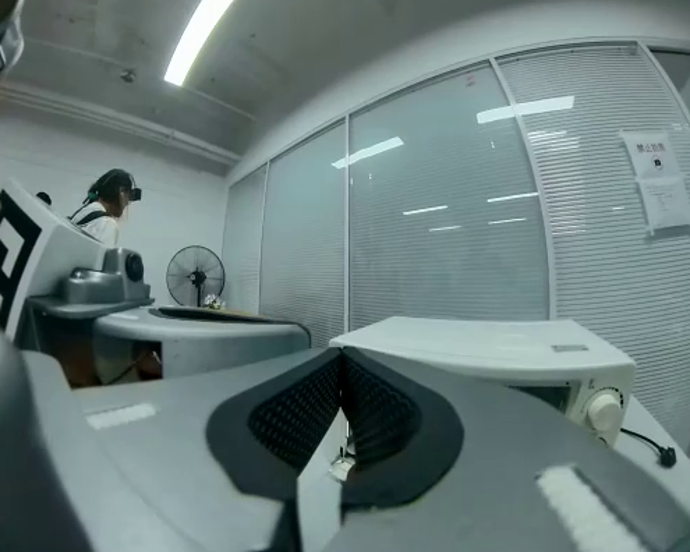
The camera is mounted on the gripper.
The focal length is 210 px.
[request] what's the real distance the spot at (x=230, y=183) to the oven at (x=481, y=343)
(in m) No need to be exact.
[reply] about 3.3 metres
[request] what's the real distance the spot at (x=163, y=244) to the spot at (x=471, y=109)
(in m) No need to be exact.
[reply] about 3.3 metres
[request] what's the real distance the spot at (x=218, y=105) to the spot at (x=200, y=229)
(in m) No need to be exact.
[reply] about 1.7 metres
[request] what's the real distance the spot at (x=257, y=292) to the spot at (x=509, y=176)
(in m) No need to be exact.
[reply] about 2.2 metres
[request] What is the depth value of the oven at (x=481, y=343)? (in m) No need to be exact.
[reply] about 0.3 metres
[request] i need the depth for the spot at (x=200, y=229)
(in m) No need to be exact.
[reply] about 2.5 metres
